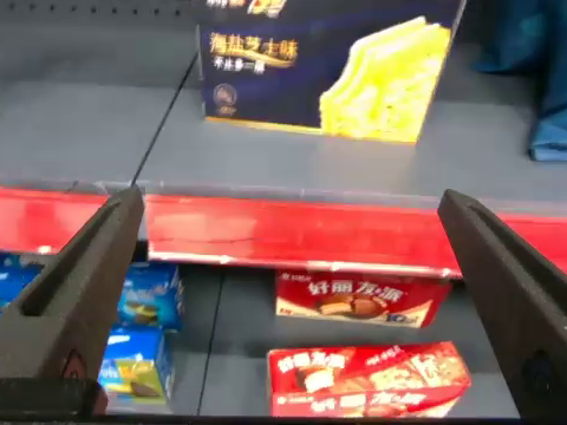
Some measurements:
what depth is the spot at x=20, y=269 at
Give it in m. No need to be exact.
Approx. 0.53 meters

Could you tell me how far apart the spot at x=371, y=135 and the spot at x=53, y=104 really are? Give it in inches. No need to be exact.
Approx. 10 inches

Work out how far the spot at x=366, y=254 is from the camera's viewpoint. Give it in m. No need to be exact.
Approx. 0.26 meters

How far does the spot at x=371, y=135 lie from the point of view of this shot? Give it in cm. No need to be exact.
Approx. 32 centimeters

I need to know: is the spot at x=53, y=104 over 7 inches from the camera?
Yes

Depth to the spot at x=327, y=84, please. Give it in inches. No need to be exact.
Approx. 12 inches

